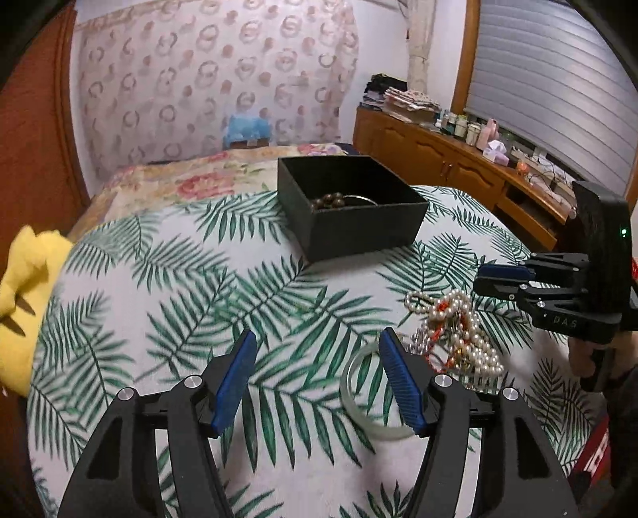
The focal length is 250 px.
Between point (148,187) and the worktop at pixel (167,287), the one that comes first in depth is the worktop at pixel (167,287).
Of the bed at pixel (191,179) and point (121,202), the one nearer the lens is point (121,202).
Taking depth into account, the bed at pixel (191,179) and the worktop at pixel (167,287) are 100.5 cm apart.
